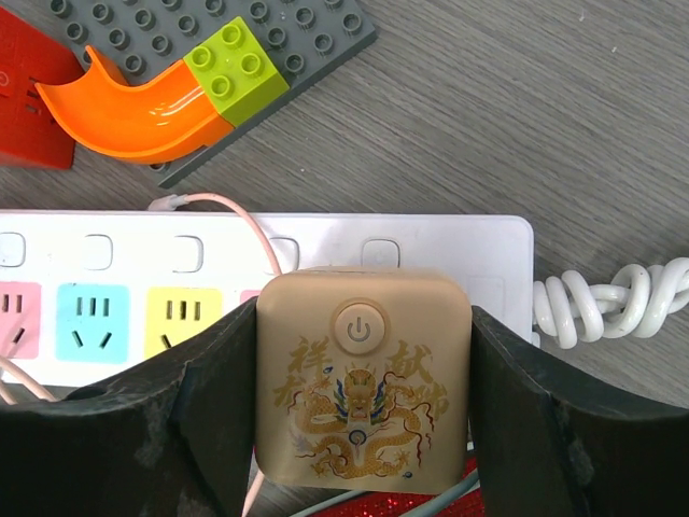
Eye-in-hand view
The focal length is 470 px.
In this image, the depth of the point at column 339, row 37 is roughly 21.8 centimeters.
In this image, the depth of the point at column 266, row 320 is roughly 12.2 centimeters.
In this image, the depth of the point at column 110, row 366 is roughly 20.7 centimeters.
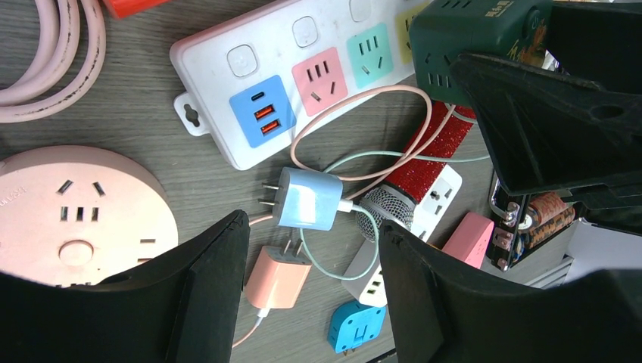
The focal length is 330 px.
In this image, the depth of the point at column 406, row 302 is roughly 10.0 centimeters.
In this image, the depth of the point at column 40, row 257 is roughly 16.2 centimeters.
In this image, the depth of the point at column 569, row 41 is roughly 18.5 centimeters.
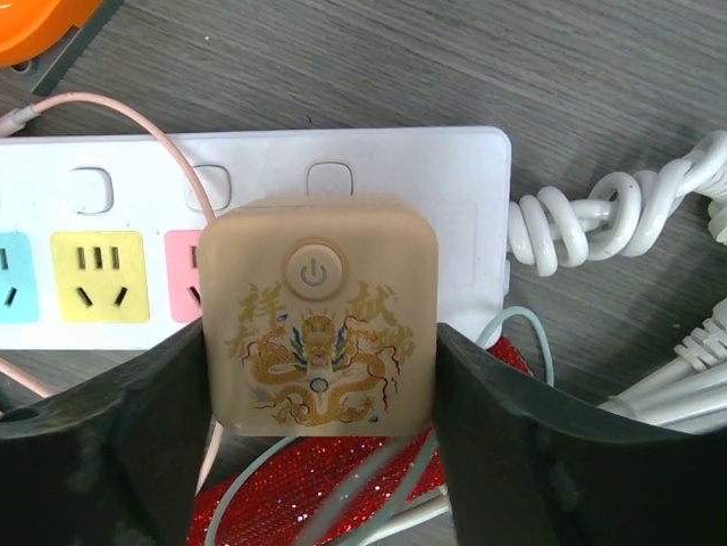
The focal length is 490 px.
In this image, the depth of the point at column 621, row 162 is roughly 19.7 centimeters.
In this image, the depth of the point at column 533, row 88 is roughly 19.0 centimeters.
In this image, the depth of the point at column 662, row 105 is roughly 19.3 centimeters.
